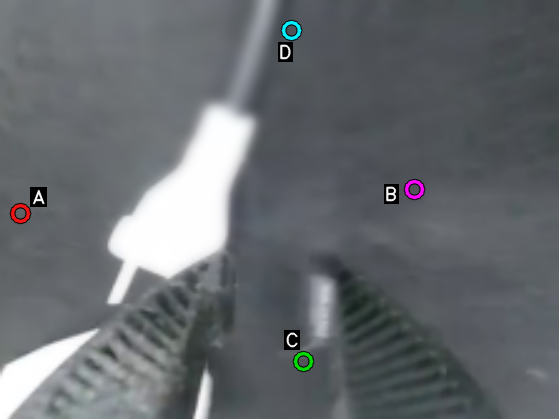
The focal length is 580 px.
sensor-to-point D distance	11.3cm.
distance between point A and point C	8.2cm.
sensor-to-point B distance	13.2cm.
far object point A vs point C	Point C.
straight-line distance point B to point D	4.6cm.
